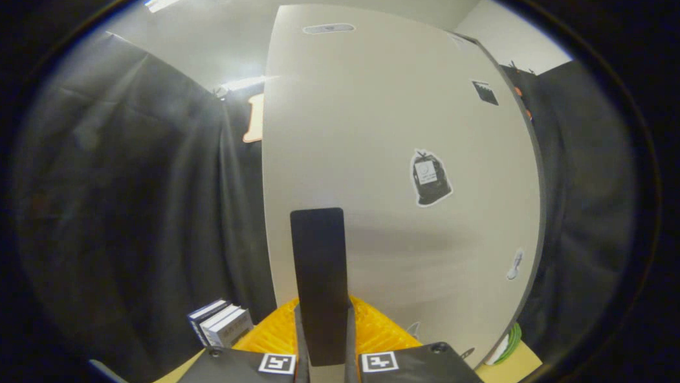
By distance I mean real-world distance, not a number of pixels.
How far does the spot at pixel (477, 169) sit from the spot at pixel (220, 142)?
Approx. 100.0 cm.

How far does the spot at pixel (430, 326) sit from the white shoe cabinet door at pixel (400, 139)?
Approx. 22.2 cm.

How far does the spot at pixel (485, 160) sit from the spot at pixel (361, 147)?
Approx. 13.7 cm.

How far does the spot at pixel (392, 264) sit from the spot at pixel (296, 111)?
Approx. 18.0 cm.

